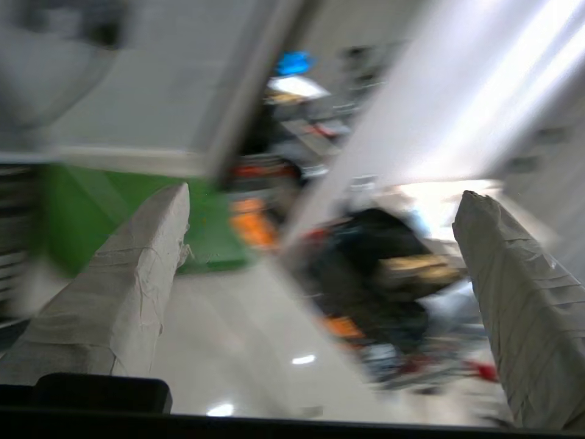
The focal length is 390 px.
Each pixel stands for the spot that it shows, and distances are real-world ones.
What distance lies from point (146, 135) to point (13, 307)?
1.564 feet

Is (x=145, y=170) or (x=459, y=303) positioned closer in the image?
(x=145, y=170)

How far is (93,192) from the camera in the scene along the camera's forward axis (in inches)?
28.22

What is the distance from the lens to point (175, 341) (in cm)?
61.6

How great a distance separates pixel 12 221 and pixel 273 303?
0.485m

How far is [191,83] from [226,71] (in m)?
0.083

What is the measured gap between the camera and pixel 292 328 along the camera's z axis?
0.731 meters

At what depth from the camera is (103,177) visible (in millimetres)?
752

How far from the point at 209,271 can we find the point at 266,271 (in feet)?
0.394

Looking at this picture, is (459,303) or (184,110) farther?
(459,303)

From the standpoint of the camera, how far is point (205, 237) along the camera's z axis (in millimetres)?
794

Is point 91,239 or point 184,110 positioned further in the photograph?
point 184,110

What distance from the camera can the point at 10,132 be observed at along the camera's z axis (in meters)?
0.361

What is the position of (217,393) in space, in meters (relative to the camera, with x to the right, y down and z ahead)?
(-0.112, 0.258, 0.575)

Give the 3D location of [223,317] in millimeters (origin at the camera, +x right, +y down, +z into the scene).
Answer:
(-122, 174, 688)

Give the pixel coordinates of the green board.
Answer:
(101, 213)

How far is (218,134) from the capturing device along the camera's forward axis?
0.946 m

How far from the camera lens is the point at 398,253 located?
1214 millimetres
